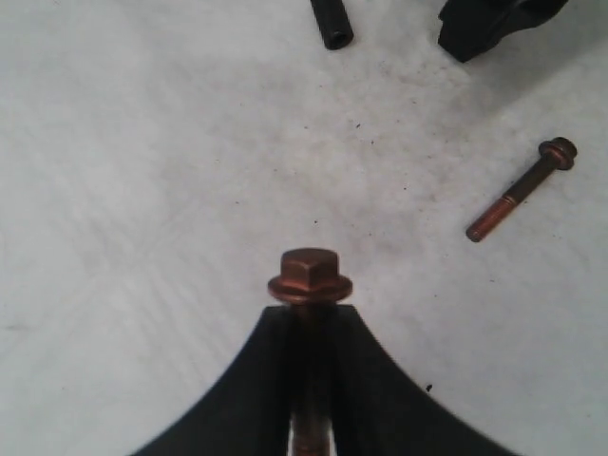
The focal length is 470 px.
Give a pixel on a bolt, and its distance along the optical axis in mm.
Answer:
(309, 277), 102 mm

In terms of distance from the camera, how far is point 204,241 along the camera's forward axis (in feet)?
0.816

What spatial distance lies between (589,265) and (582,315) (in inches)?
1.07

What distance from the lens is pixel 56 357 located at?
23.3cm

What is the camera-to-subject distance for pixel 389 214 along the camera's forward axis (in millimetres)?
256

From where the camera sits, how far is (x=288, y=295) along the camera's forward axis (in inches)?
4.06

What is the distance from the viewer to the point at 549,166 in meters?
0.254

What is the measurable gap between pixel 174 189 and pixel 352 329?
0.179 m

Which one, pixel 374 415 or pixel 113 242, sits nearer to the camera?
pixel 374 415

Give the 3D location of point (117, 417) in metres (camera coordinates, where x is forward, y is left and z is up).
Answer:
(0.227, 0.090, -0.101)

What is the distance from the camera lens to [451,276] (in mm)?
249

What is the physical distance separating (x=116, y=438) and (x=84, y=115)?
169 millimetres

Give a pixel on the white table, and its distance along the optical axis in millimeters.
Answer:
[143,142], 260 millimeters

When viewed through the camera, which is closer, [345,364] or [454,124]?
[345,364]

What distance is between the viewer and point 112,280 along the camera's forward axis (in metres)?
0.242

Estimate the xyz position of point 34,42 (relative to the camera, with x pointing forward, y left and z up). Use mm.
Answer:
(272, 155, 95)

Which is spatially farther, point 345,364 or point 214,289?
point 214,289

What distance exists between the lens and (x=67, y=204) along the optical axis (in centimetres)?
25.1

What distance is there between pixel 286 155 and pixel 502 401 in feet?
0.551
